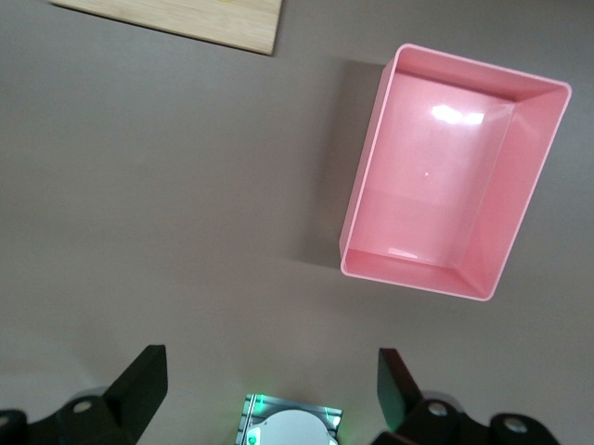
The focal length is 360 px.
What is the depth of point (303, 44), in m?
0.537
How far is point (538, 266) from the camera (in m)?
0.640
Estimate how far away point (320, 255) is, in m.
0.627
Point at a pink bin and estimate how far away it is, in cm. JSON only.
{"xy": [462, 129], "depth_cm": 57.4}
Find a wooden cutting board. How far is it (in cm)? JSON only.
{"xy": [239, 23], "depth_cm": 52.0}
